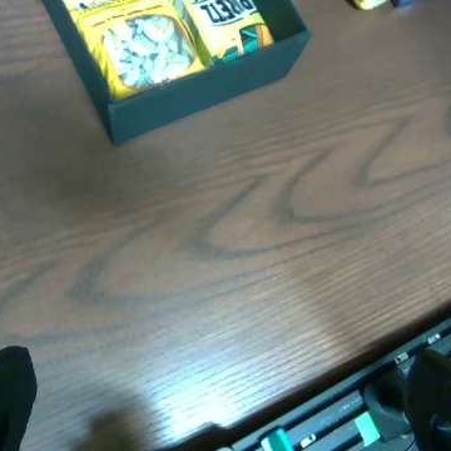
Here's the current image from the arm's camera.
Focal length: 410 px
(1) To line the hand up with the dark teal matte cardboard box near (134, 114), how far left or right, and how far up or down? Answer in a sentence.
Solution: 7.2 cm to the left and 0.3 cm up should do it.
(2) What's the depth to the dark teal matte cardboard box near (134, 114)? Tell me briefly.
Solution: About 35.5 cm from the camera.
